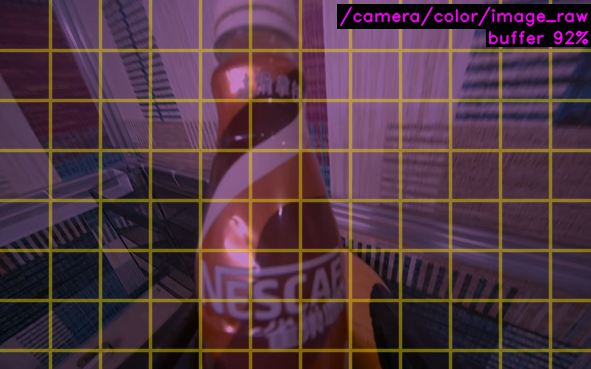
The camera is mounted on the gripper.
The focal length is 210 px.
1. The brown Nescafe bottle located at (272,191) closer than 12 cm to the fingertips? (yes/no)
yes
